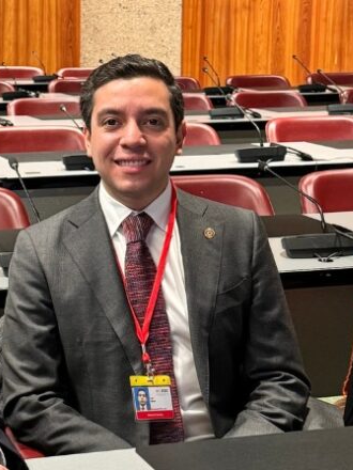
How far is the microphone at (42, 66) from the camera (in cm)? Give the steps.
Edge pixels: (31, 51), (54, 79)
Real size across the line of sight ~ 35.3 cm
Apparent size = sqrt((54 - 31)**2 + (79 - 51)**2) = 36 px
Focal length ~ 1090 px
Depth = focal length * real size / apparent size = 1090 * 35.3 / 36 = 1068.8 cm
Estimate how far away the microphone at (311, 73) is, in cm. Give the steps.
Edge pixels: (292, 54), (326, 89)
Real size across the line of sight ~ 42.7 cm
Apparent size = sqrt((326 - 292)**2 + (89 - 54)**2) = 49 px
Depth = focal length * real size / apparent size = 1090 * 42.7 / 49 = 949.9 cm
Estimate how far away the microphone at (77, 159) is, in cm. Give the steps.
Edge pixels: (62, 103), (81, 170)
Real size across the line of sight ~ 31.2 cm
Apparent size = sqrt((81 - 62)**2 + (170 - 103)**2) = 70 px
Depth = focal length * real size / apparent size = 1090 * 31.2 / 70 = 485.8 cm
